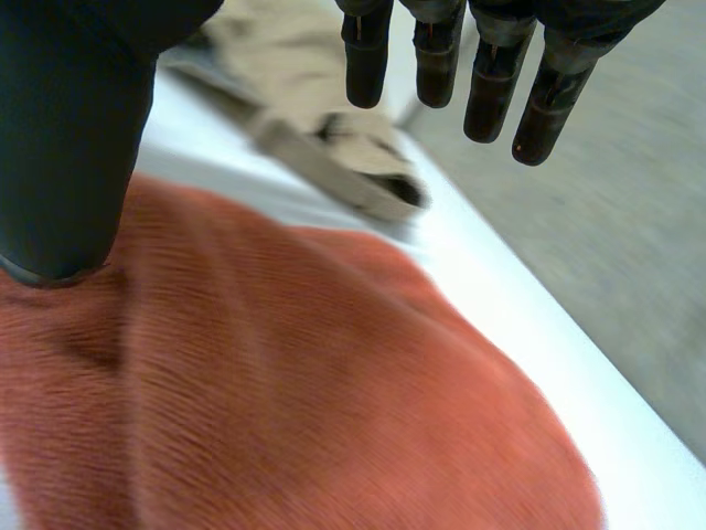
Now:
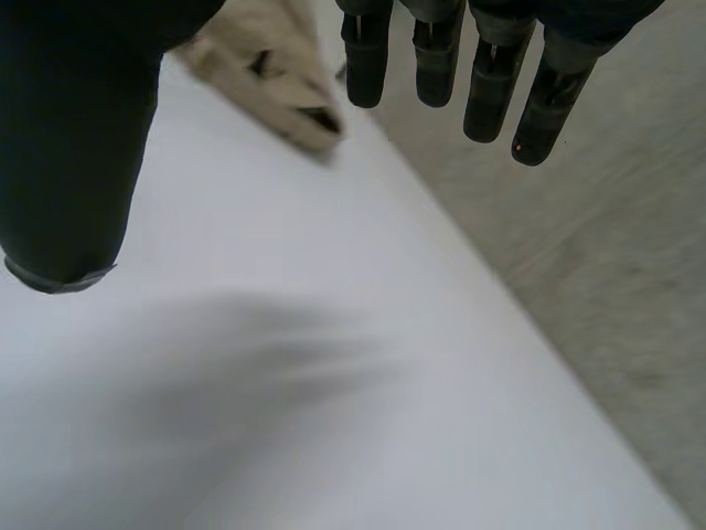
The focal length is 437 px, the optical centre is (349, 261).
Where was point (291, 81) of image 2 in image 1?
[359, 142]
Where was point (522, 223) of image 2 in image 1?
[629, 287]
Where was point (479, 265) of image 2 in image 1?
[579, 338]
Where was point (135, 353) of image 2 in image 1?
out of view
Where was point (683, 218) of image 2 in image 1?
out of view
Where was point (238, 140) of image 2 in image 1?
[308, 222]
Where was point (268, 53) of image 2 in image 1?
[335, 117]
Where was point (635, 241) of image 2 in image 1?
out of view
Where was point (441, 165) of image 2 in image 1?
[523, 219]
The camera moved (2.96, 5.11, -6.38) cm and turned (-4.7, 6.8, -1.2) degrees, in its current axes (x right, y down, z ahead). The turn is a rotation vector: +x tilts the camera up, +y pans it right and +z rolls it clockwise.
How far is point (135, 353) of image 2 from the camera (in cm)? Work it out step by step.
Same point in image 1: out of view, so can't triangulate
Estimated depth ≈ 19.4 cm
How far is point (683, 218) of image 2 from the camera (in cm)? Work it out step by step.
Same point in image 1: out of view, so can't triangulate
Estimated depth ≈ 53.4 cm
